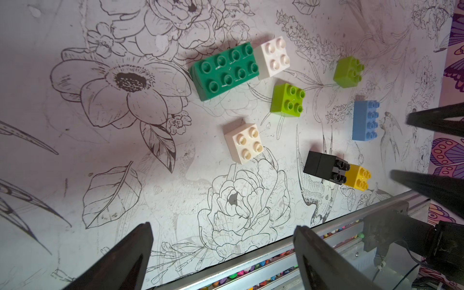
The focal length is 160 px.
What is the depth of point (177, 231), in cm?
16.9
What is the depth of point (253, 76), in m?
0.167
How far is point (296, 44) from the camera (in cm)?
20.9
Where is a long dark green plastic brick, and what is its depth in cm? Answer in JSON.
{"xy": [221, 71], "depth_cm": 15.0}
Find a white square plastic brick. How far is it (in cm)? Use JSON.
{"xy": [273, 59], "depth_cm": 17.4}
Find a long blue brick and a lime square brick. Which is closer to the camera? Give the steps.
Long blue brick: at (365, 113), depth: about 27.1 cm
Lime square brick: at (289, 96), depth: about 18.9 cm
Compare the depths: 18.9 < 27.1
Answer: lime square brick
